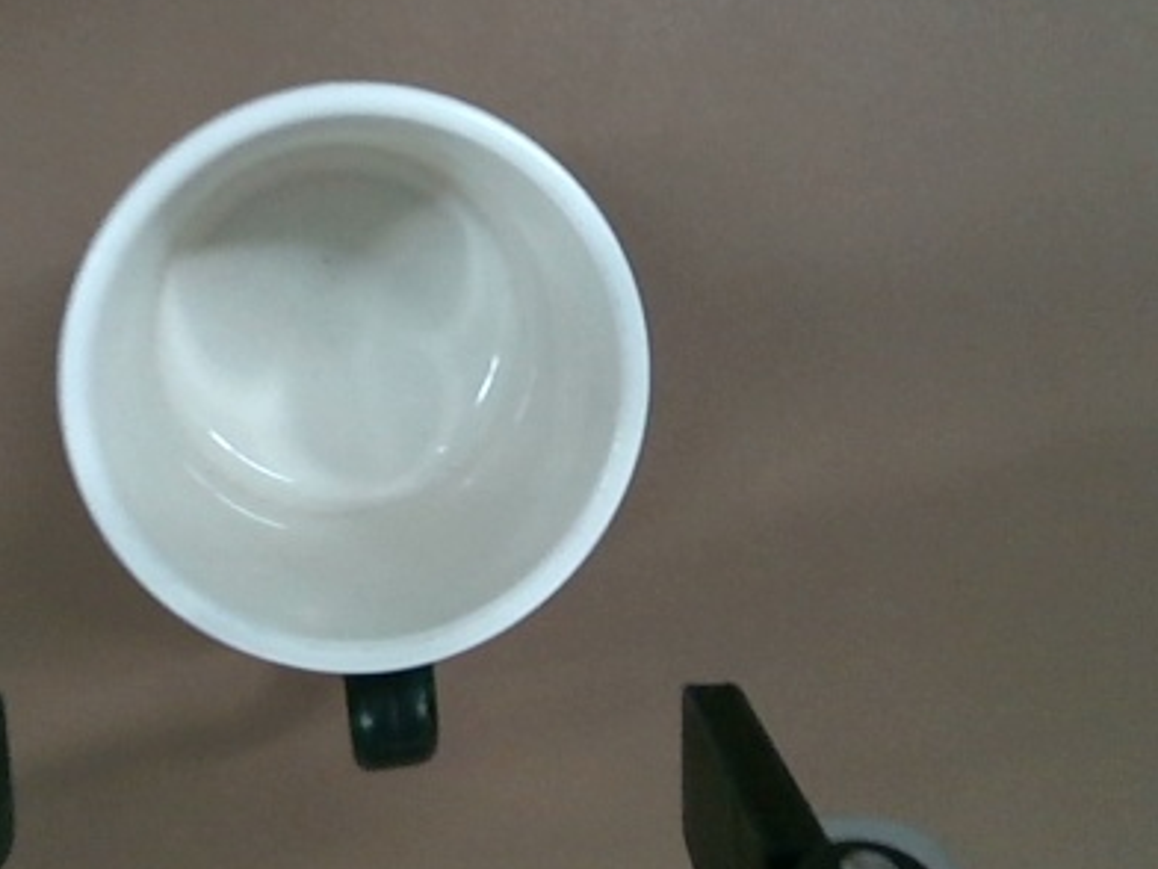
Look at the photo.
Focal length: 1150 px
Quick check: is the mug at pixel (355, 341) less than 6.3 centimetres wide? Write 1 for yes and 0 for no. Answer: 0
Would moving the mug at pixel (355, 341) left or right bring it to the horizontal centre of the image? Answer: right
